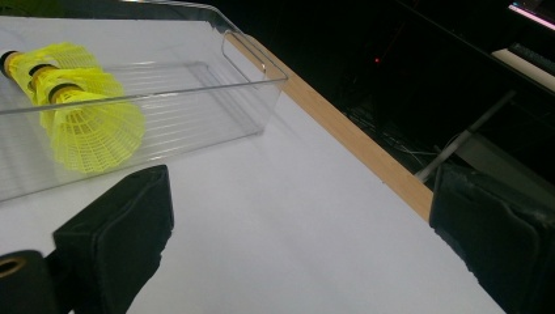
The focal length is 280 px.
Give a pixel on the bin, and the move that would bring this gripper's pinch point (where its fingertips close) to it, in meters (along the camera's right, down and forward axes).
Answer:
[249, 84], offset (-0.033, -0.074, 0.141)

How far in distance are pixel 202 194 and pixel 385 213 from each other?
0.660ft

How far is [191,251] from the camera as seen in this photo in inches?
8.39

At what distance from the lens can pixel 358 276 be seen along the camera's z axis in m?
0.25

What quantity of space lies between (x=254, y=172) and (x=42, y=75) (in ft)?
0.63

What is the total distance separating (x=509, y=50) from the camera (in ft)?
3.48

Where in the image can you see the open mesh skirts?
(98,134)

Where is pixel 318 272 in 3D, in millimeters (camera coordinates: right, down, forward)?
(36, 96, 238)

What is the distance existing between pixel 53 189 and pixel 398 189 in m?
0.37

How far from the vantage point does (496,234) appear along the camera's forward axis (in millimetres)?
68

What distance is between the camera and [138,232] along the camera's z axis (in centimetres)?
6.7

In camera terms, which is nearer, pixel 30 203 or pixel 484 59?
pixel 30 203

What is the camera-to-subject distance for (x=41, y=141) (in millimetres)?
174

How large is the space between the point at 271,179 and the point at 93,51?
0.838ft

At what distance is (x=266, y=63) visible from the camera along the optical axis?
311 millimetres

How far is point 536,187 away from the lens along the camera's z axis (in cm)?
131.4

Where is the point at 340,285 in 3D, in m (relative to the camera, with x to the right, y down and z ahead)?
(0.054, 0.107, 0.237)

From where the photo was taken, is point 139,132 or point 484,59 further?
point 484,59

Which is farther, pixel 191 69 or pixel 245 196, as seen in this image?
pixel 191 69
